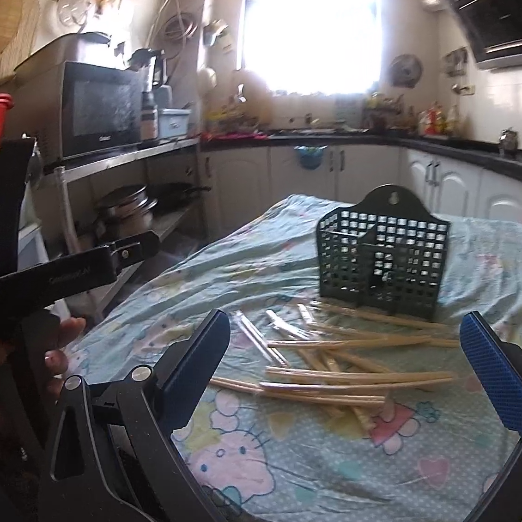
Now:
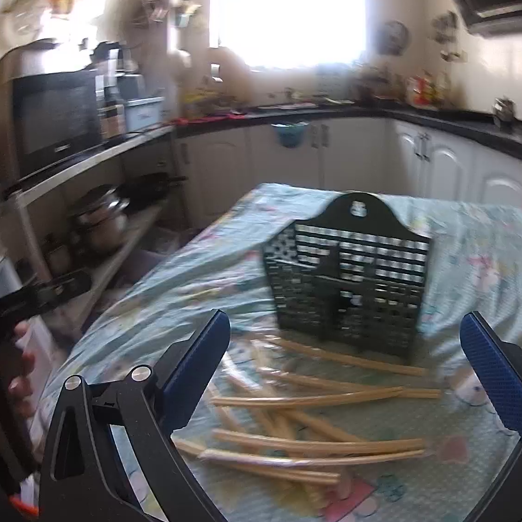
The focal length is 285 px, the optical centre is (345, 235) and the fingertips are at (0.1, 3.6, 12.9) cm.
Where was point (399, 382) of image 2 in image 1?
[427, 333]
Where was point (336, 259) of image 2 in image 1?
[374, 239]
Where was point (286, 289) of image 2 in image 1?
[334, 258]
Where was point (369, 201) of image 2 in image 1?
[401, 191]
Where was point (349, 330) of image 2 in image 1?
[384, 294]
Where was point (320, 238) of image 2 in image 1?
[361, 222]
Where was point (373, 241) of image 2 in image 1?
[404, 225]
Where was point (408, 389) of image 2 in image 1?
[434, 338]
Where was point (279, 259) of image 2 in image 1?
[328, 235]
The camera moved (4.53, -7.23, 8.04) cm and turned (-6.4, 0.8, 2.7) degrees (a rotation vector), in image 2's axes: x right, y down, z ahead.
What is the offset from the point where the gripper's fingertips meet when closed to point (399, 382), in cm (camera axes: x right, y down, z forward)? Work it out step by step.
In image 1: (427, 333)
Lens distortion: too large to triangulate
Depth by eye ≈ 26.7 cm
Right of the camera ≈ 5.7 cm
Down from the camera ≈ 15.4 cm
From the fingertips = (right, down, depth) - fingertips = (5.7, 15.4, 26.7) - (0.1, 3.6, 12.9) = (5.6, 11.8, 13.8) cm
Would the fingertips close on that exact spot? no
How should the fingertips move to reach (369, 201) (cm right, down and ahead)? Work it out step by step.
In image 1: (401, 191)
Lens distortion: small
Corrected for the turn = (401, 191) rotated by (6.4, -0.8, -2.7) degrees = (395, 155)
Parallax in y = 155 - 201 = -46 px
Pixels from centre = 155 - 235 = -80 px
Depth = (focal length · move down - pixels from centre · move ahead) / parallax = (285 · (-7.23) - (-80) · 8.04) / (-46) = (-2060.55 - (-643.2)) / (-46) = -1417.35 / (-46) = 30.8 cm
Right of the camera = (x - centre x) · depth / focal length = (369 - 345) · 30.8 / 285 = 2.6 cm
Down from the camera = (y - centre y) · depth / focal length = (201 - 235) · 30.8 / 285 = -3.7 cm
From the fingertips = (right, down, depth) - fingertips = (2.6, -3.7, 30.8) - (0.1, 3.6, 12.9) = (2.5, -7.3, 17.9) cm
Would the fingertips close on that exact spot? no
